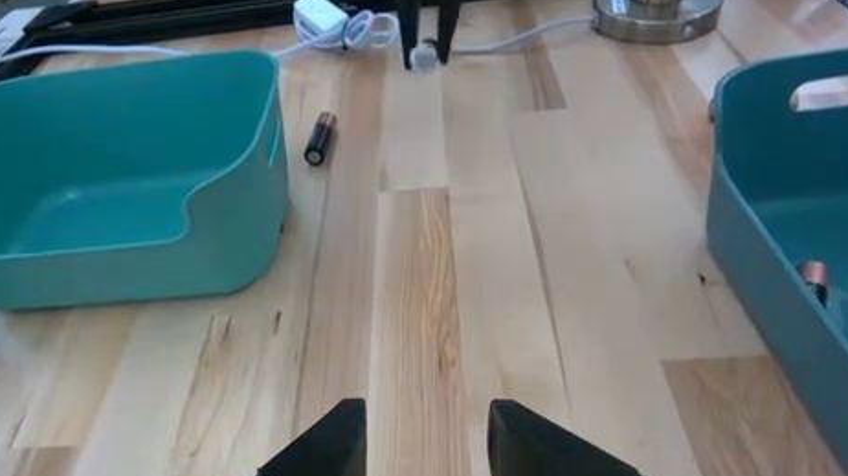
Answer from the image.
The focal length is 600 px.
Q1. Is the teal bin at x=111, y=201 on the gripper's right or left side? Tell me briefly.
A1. Confirmed: left.

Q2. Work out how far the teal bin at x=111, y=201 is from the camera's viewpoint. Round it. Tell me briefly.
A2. 40 cm, roughly.

